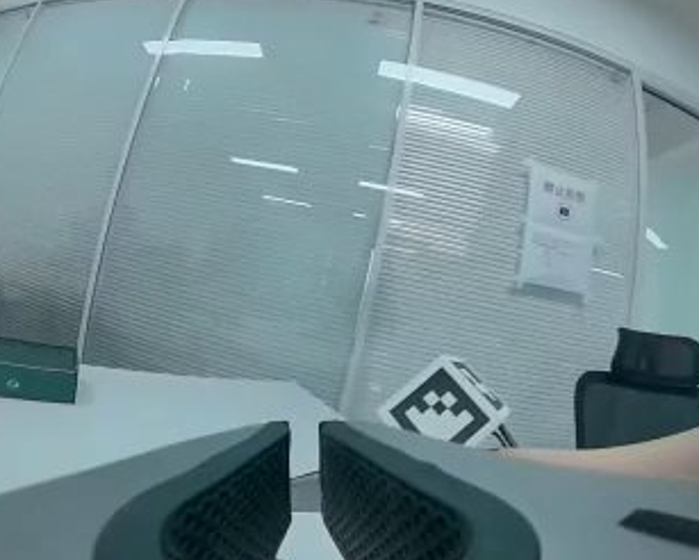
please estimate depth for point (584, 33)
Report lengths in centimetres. 128.8
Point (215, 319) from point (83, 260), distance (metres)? 0.637
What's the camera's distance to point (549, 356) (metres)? 1.222
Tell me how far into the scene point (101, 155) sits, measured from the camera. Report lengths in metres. 1.161
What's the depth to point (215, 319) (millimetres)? 1173
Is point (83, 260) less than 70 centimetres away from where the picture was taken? nope
